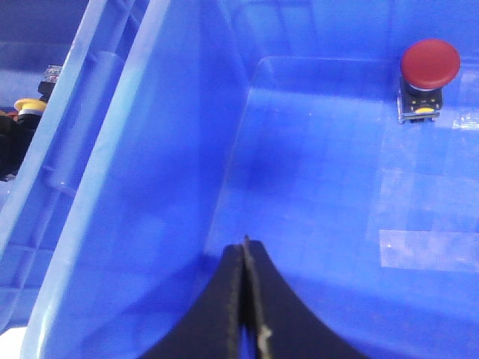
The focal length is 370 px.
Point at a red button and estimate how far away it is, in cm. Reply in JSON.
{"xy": [431, 61], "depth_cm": 26.7}
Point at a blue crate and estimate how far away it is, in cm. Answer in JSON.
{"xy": [251, 125], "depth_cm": 38.0}
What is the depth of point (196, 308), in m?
0.079
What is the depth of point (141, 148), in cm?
24.1
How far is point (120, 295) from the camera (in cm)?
24.1
